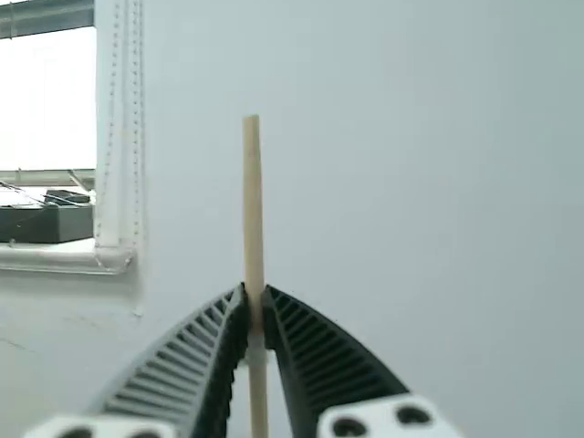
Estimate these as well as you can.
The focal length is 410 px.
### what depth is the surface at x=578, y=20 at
Approx. 0.413 meters.

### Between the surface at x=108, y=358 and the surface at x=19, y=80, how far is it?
Approx. 0.510 meters.

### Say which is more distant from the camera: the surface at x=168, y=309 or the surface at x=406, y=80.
The surface at x=168, y=309.

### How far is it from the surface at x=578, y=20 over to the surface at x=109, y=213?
Approx. 0.585 meters.

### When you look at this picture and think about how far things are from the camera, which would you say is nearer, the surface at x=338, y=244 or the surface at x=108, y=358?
The surface at x=338, y=244.

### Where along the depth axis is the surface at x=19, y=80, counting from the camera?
Approx. 0.715 meters.

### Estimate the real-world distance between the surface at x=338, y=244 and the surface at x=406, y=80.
Approx. 0.198 meters.

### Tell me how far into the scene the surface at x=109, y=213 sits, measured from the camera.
Approx. 0.553 meters.

